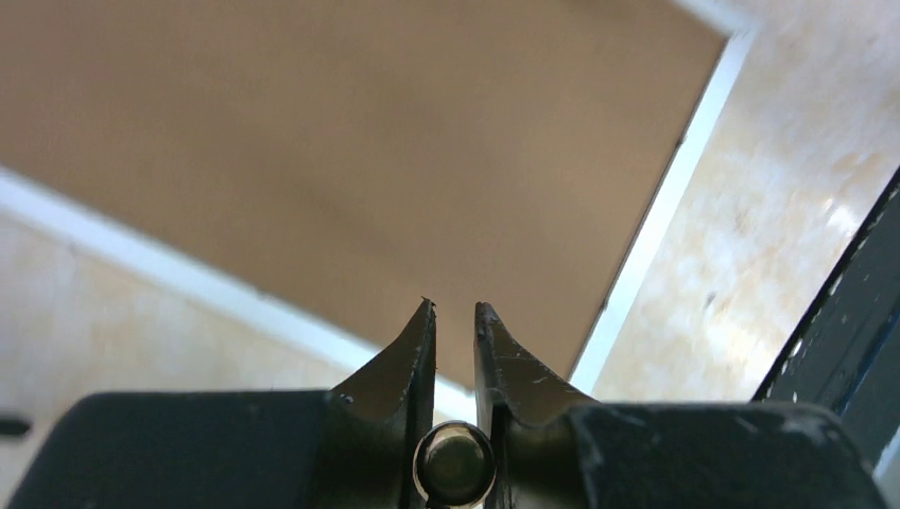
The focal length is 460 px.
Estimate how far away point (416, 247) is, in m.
0.290
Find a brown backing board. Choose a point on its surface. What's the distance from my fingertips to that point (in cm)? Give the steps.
Where the fingertips would meet: pixel (457, 314), depth ≈ 14.9 cm
Brown backing board: pixel (392, 151), depth ≈ 28.8 cm
Forward = object depth − fingertip depth = 28.8 − 14.9 = 13.9 cm
Right of the fingertips ≈ -4.1 cm
Down from the fingertips ≈ -8.4 cm
Distance = √(forward² + right² + down²) = √(13.9² + (-4.1)² + (-8.4)²) = 16.8 cm
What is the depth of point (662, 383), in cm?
34.4
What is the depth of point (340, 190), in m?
0.282
